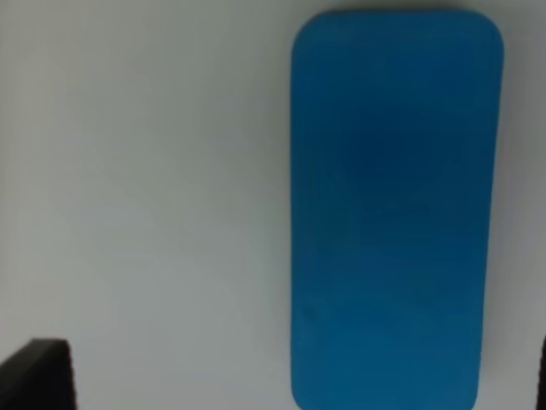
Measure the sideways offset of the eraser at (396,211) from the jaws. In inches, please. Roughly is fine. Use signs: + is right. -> 1
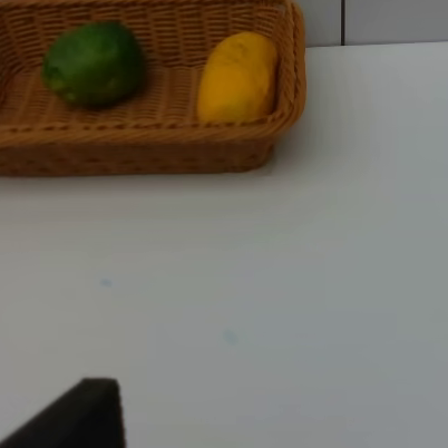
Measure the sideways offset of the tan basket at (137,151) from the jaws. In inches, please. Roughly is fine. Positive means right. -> -6
